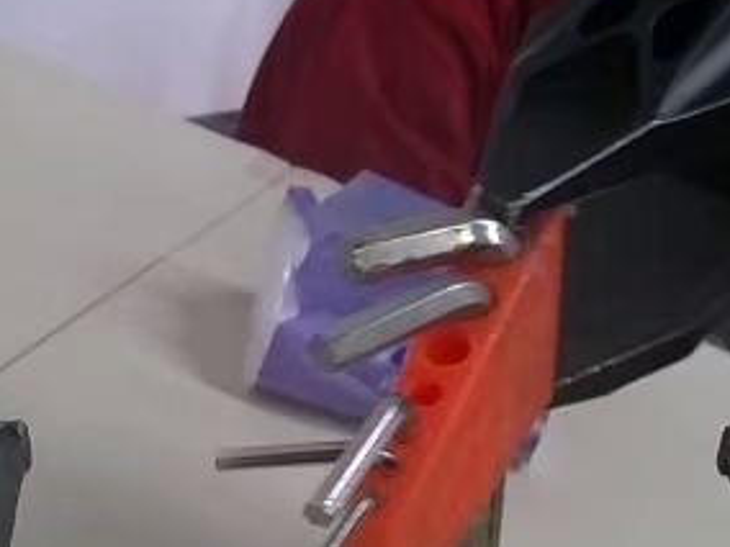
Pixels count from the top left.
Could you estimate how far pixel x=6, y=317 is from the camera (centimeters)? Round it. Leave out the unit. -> 36
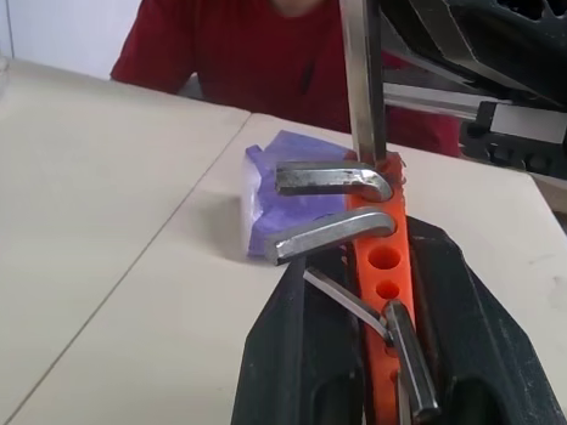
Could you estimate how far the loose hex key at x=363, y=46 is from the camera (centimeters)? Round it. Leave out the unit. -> 7
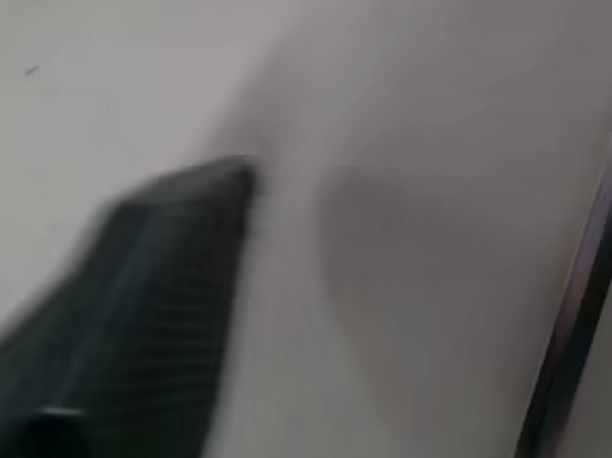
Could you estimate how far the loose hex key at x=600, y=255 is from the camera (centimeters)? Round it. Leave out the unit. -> 10
